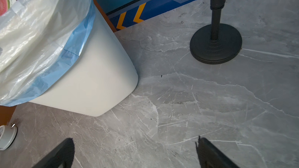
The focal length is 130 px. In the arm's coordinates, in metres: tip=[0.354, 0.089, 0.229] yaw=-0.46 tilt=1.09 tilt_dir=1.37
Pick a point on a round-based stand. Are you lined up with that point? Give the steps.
Round-based stand: at (216, 43)
Spot straight below the gripper: (179, 151)
Gap right in the image ≈ 0.131 m
Gap up in the image ≈ 0.211 m
Image right, in the arm's axes = (cos(yaw), sin(yaw)) = (cos(-0.46), sin(-0.46)) = (0.896, -0.444)
Image up, in the arm's axes = (-sin(yaw), cos(yaw)) = (0.444, 0.896)
Move = gap right · image right + gap up · image up = 0.131 · (0.896, -0.444) + 0.211 · (0.444, 0.896) = (0.211, 0.131) m
Target = tip + move = (0.354, 0.089) + (0.211, 0.131) = (0.565, 0.220) m
Length of the move = √(0.211² + 0.131²) = 0.248 m
Lined up (within 0.02 m)? 0.248 ≥ 0.02, so no
